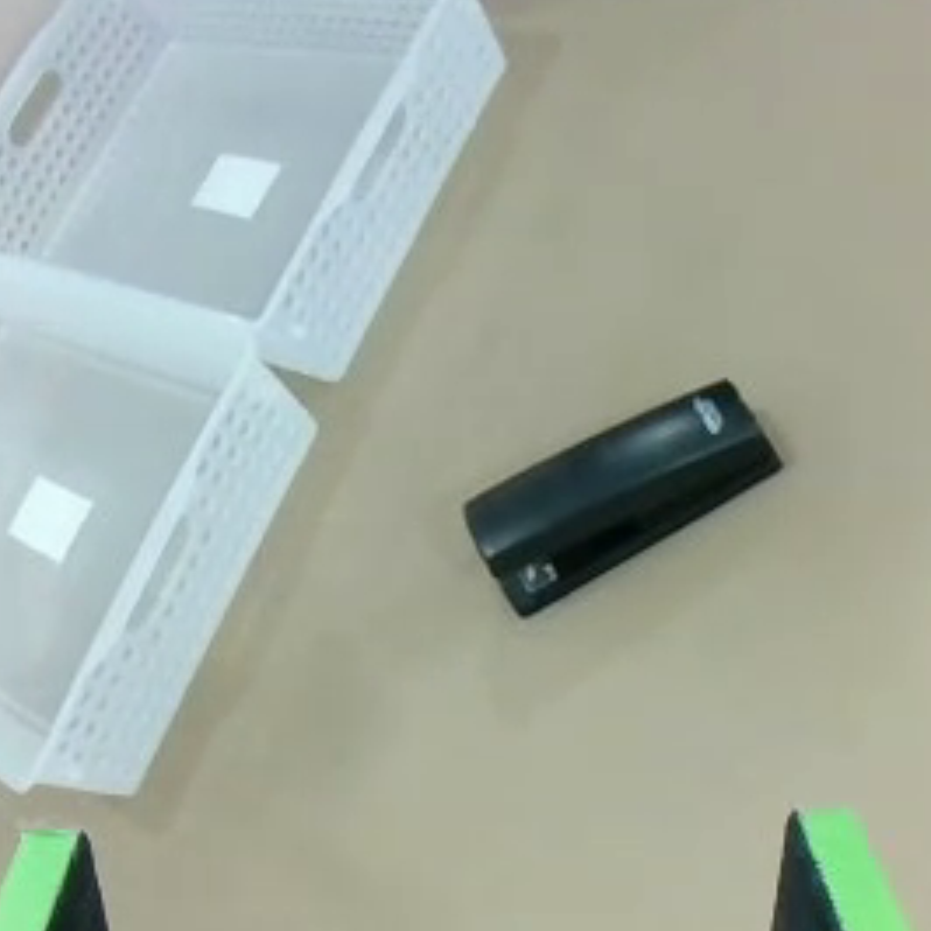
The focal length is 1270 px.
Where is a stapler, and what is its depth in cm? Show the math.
Location: (628, 498)
Edge pixels: (485, 566), (752, 413)
Apparent size = sqrt((752 - 485)^2 + (566 - 413)^2) = 308 px
True size ≈ 11.3 cm
Distance from the camera = focal length * true size / apparent size = 1270 * 11.3 / 308 = 46.6 cm
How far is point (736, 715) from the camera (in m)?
0.45
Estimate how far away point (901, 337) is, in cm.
46.8
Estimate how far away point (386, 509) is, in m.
0.55
